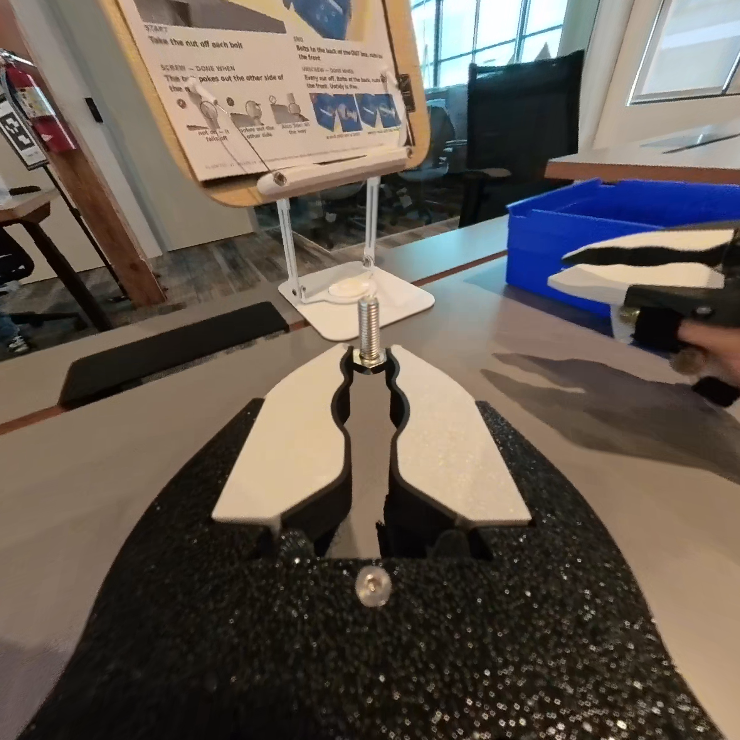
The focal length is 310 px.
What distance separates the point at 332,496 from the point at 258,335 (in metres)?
0.367

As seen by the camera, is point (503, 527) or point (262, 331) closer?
point (503, 527)

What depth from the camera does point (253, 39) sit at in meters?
0.282

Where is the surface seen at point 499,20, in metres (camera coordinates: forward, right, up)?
(3.759, 1.566, 4.230)

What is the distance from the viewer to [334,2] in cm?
32.3

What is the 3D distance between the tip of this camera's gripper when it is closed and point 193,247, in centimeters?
379.8

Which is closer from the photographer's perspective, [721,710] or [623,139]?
[721,710]

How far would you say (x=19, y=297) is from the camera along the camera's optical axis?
253.0cm

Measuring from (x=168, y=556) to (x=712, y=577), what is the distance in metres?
0.253

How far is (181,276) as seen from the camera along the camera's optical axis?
2558 mm

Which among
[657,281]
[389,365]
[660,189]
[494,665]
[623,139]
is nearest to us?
[494,665]

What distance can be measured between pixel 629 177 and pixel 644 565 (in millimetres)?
719

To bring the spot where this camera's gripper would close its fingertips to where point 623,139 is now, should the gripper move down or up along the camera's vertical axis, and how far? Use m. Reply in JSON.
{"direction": "up", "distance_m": 2.339}

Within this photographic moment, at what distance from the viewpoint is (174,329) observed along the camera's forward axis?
433mm

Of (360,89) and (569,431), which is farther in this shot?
(360,89)

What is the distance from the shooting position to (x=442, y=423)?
0.087 metres

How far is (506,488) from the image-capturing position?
0.228 ft

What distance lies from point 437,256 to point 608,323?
29.9 cm

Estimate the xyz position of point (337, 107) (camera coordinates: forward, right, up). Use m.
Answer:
(0.341, -0.036, 0.289)

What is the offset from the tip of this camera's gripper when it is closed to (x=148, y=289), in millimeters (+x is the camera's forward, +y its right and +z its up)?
(1944, -1487, 531)

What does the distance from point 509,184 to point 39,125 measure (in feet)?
7.233

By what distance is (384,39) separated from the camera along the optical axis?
36.6 centimetres

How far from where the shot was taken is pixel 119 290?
245.0 centimetres

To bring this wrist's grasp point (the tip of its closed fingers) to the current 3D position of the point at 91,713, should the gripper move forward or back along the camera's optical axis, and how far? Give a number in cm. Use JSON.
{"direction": "back", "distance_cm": 10.6}

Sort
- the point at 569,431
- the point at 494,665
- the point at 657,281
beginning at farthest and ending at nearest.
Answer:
the point at 569,431 > the point at 657,281 > the point at 494,665

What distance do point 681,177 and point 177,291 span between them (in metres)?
2.664

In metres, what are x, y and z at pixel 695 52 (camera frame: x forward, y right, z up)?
(2.625, 2.756, 2.681)
